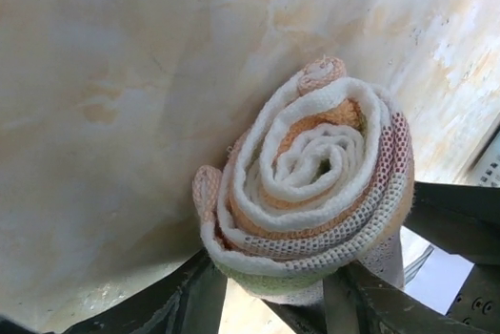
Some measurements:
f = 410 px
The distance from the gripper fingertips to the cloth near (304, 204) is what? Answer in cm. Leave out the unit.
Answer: 5
